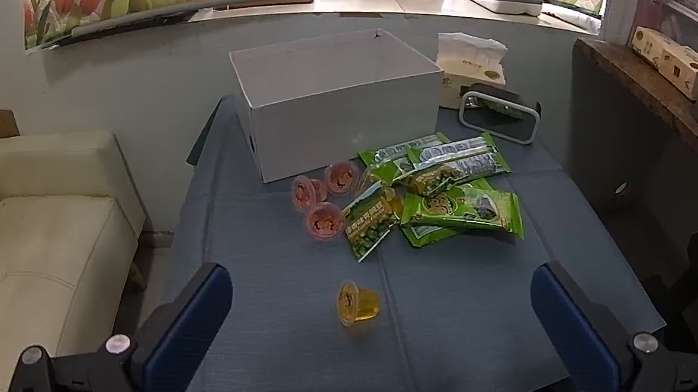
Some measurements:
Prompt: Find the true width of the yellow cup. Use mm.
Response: 43 mm

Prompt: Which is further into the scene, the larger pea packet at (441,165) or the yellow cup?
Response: the larger pea packet

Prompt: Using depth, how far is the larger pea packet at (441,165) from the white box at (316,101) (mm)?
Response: 178 mm

